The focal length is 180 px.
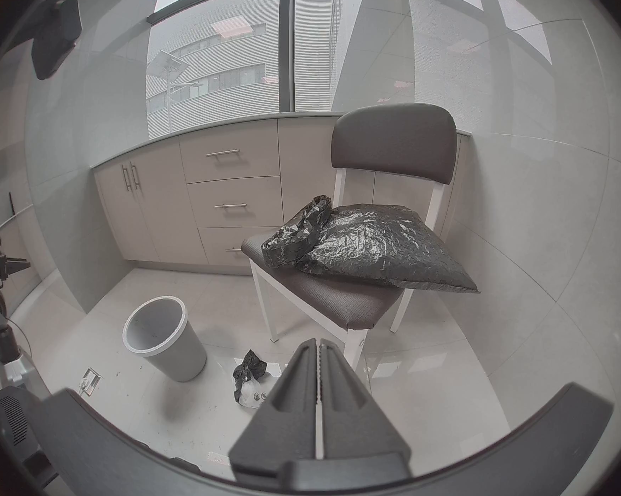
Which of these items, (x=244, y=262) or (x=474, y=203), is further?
(x=244, y=262)

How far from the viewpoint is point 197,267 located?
1.032m

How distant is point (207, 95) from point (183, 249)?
101.3cm

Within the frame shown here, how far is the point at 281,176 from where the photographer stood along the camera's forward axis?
694 millimetres

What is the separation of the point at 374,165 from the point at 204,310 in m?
0.951

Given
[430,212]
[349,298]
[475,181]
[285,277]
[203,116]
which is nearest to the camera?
[349,298]

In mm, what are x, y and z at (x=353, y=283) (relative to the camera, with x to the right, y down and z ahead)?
(74, 60, 307)

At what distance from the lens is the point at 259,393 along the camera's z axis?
0.465 m

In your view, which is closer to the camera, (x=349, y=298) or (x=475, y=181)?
(x=349, y=298)

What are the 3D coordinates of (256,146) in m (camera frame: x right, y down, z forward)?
(-0.208, -0.389, 0.634)

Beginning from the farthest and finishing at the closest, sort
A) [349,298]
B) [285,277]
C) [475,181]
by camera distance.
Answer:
[475,181]
[285,277]
[349,298]

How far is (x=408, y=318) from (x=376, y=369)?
0.308 metres

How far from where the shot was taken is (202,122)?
99.1 centimetres

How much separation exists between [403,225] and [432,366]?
1.965 feet

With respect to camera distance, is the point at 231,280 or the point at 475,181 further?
the point at 231,280

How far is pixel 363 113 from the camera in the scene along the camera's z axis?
459 millimetres

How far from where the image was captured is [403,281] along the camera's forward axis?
0.280 meters

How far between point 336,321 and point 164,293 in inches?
43.24

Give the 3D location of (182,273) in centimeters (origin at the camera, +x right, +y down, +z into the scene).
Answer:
(-83.3, 17.0, 104.0)

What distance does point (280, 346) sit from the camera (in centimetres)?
66.9

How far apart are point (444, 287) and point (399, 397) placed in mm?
475

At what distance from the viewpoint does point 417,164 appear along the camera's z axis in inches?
16.06

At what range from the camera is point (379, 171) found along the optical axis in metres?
0.504
